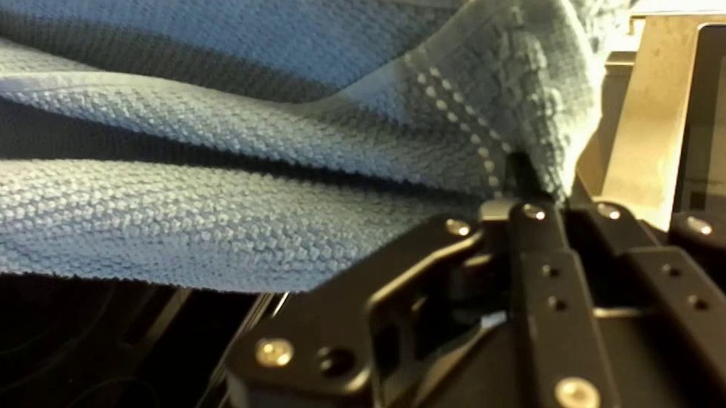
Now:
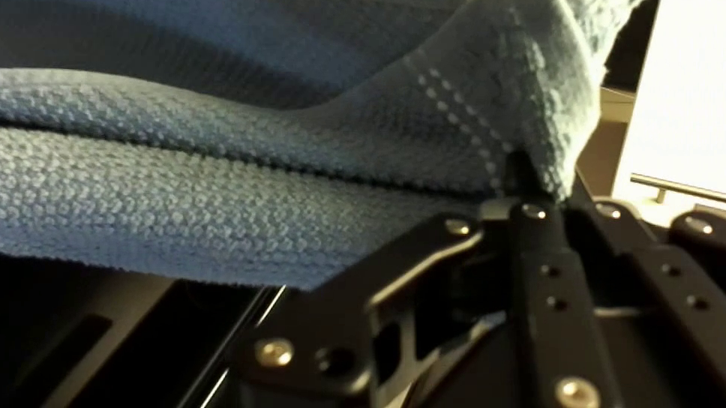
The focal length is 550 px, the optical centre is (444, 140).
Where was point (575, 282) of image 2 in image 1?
on the gripper
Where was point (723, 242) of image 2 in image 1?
on the gripper
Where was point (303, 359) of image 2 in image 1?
on the gripper
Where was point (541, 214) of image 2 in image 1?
on the gripper
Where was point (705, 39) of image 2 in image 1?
out of view
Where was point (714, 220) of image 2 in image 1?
on the gripper
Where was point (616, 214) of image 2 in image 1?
on the gripper
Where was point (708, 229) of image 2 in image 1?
on the gripper
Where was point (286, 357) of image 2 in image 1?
on the gripper
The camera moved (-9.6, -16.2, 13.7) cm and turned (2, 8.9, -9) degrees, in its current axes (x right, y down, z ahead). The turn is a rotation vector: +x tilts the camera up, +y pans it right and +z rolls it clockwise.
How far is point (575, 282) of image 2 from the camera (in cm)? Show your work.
Match in image 1: it moves with the camera, so can't triangulate
Estimated depth ≈ 9.6 cm
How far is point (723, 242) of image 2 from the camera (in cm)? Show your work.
Match in image 1: it moves with the camera, so can't triangulate
Estimated depth ≈ 11.5 cm
